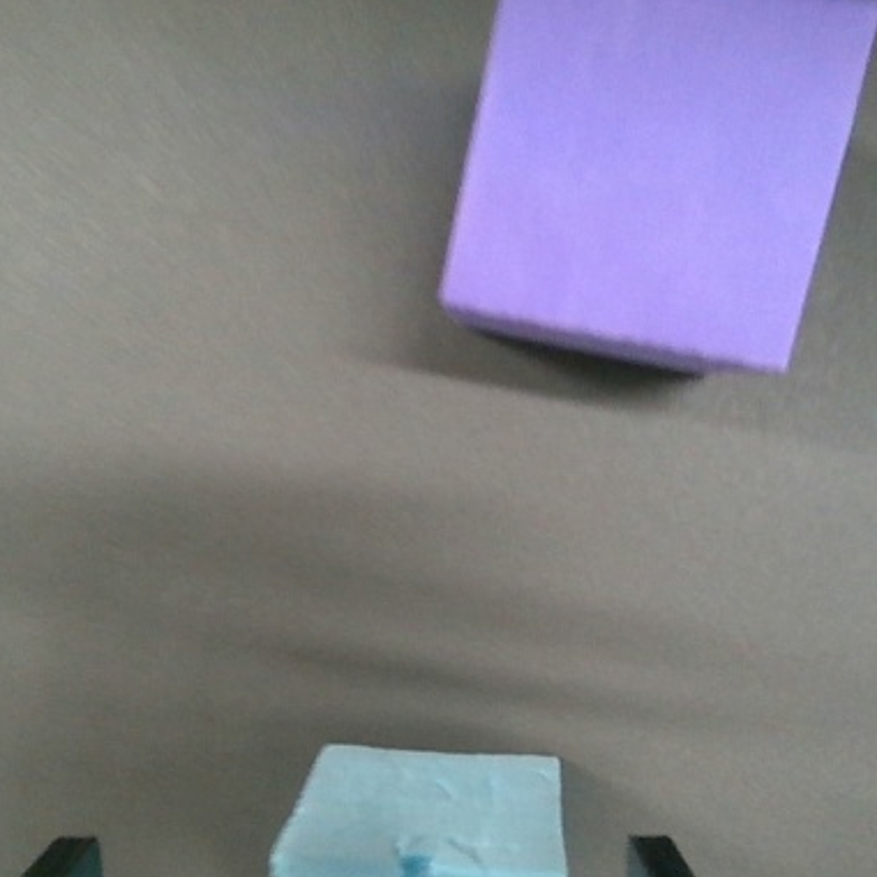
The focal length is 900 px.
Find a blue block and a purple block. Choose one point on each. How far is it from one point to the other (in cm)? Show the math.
Blue block: at (416, 861), depth ~ 17.1 cm
Purple block: at (654, 162), depth ~ 15.3 cm
Offset in the image plane ~ 13.3 cm
Depth offset = 17.1 - 15.3 = 1.8 cm
Straight-line distance = sqrt(offset in the image plane**2 + depth offset**2) = sqrt(13.3**2 + 1.8**2) = 13.4 cm
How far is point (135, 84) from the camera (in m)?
0.21
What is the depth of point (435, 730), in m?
0.23
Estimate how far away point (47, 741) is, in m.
0.24
